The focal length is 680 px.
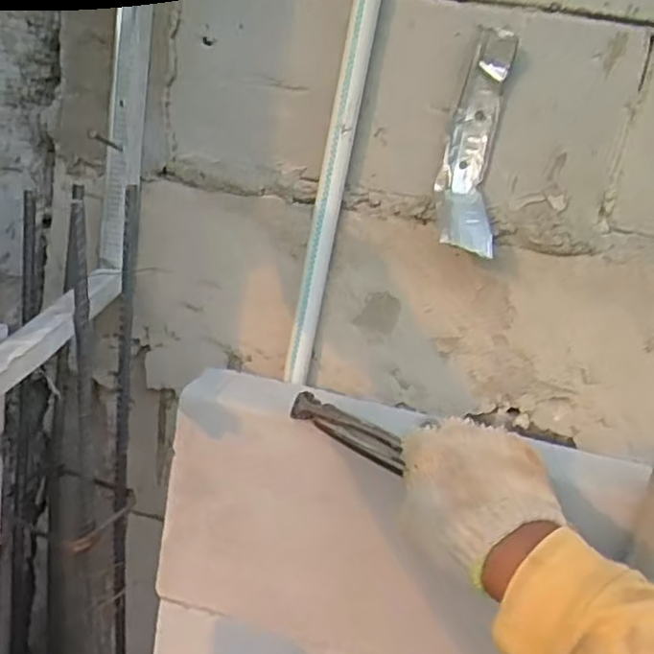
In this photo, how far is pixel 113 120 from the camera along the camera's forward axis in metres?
0.596

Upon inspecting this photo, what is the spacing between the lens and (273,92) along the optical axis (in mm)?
589

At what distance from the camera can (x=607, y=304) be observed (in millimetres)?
553

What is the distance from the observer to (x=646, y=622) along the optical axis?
1.102 feet

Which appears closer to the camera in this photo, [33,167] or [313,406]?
[313,406]

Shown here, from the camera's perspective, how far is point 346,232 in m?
0.593

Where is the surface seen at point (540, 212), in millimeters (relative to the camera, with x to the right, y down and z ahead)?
(173, -93, 552)

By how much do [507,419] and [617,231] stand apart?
183 mm

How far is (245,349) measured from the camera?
0.636 meters

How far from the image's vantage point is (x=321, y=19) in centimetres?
55.9

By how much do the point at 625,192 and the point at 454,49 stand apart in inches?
6.95

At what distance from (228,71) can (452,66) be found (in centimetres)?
19.2

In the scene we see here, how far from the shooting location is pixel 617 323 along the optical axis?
0.557 meters

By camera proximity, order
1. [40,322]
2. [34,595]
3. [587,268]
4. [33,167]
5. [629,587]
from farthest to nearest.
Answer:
[34,595] > [33,167] > [587,268] > [40,322] > [629,587]

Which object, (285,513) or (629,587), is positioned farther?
(285,513)

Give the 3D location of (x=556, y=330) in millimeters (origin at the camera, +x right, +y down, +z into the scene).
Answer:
(191, 3, 567)

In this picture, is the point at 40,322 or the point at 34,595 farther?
the point at 34,595

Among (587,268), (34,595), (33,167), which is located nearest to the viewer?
(587,268)

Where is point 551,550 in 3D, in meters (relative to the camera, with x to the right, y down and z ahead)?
(0.125, 0.125, 0.380)

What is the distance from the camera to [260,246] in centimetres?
61.5

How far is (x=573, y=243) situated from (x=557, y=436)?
17.1 cm

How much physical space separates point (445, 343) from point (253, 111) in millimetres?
263

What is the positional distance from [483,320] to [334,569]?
0.792 ft
